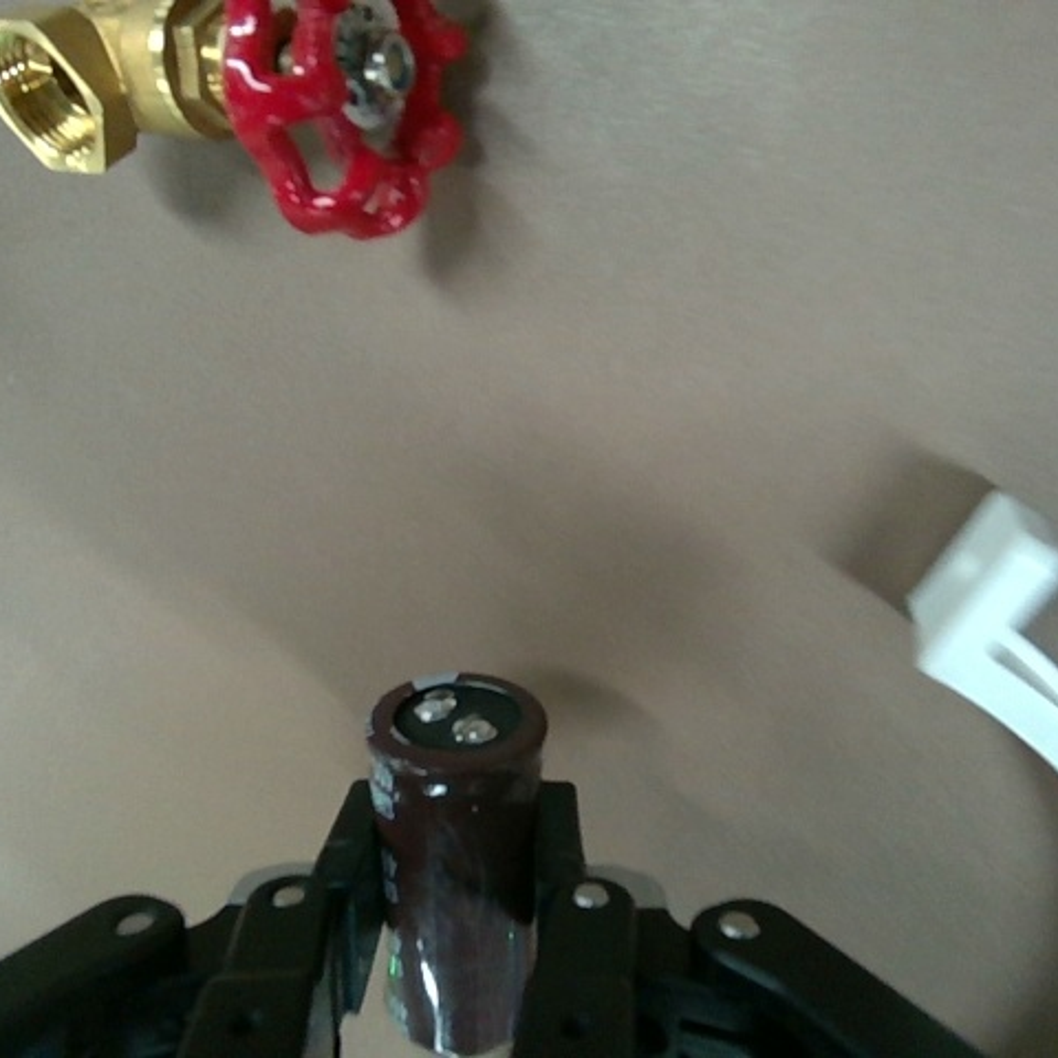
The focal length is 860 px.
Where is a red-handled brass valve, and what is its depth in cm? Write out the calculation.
Location: (89, 76)
Edges: (5, 119), (452, 119)
Span in the image = 452 - 5 = 447 px
Actual span ≈ 7.6 cm
Distance = focal length × actual span / span in the image = 860 × 7.6 / 447 = 14.6 cm
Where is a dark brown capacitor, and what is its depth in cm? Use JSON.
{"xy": [455, 739], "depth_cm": 13.9}
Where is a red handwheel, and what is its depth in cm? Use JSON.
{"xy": [353, 67], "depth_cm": 12.2}
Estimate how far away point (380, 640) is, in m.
0.190
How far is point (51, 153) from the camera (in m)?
0.144
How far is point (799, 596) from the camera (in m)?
0.158
